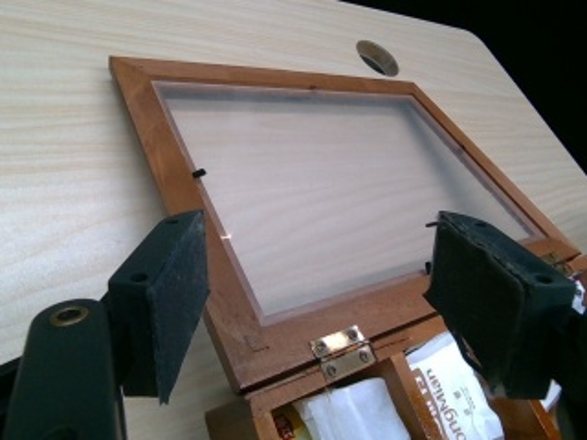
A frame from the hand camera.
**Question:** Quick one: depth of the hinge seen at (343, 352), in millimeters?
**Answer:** I'd say 149 millimetres.

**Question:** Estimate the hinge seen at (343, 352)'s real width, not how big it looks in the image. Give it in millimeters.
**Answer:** 16 millimetres, roughly.

